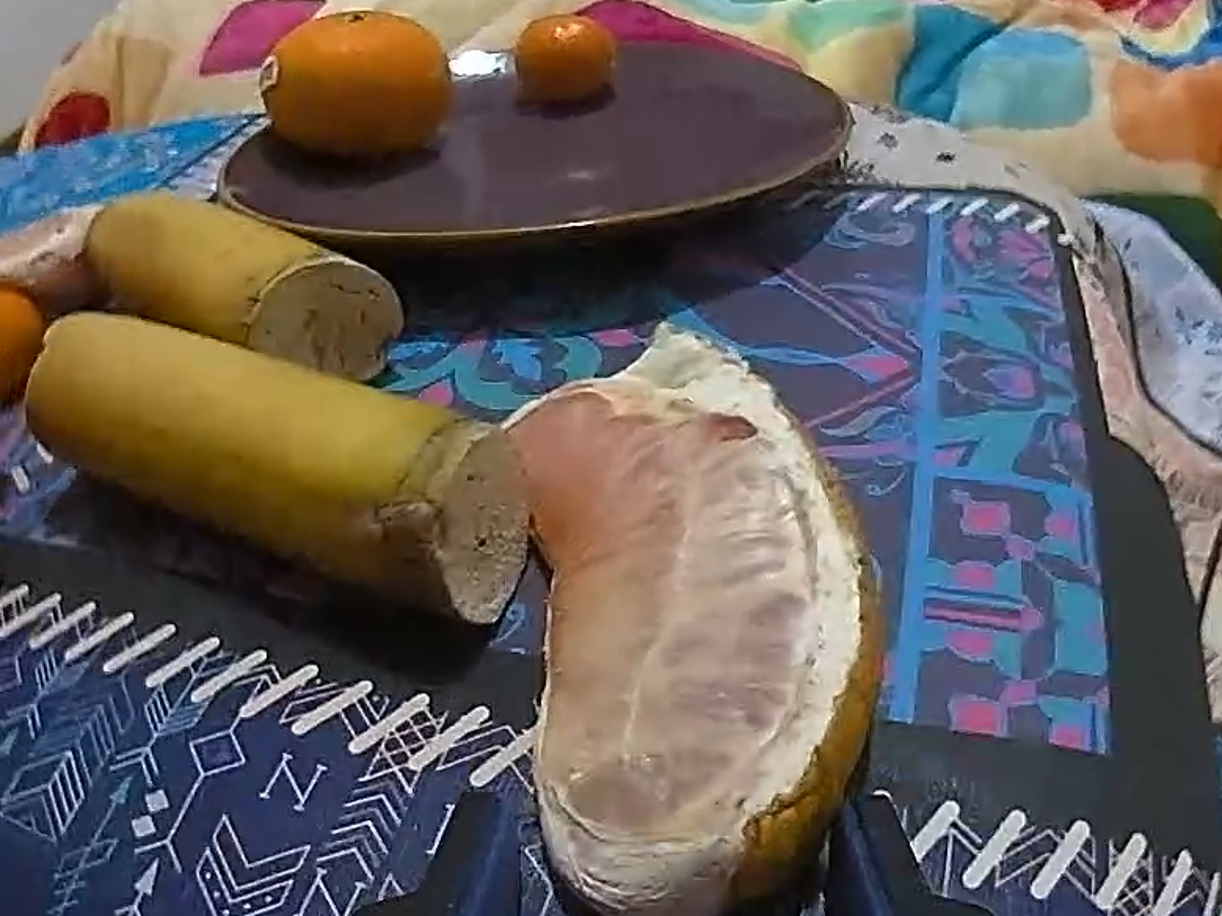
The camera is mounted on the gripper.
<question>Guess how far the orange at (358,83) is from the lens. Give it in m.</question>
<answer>about 0.261 meters</answer>
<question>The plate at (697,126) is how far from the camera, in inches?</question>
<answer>about 11.7 inches</answer>
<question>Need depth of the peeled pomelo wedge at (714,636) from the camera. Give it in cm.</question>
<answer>about 13.0 centimeters</answer>
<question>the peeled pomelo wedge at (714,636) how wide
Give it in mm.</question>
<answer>about 48 millimeters</answer>
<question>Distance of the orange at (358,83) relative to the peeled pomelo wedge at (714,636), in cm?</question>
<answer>about 23.2 centimeters</answer>
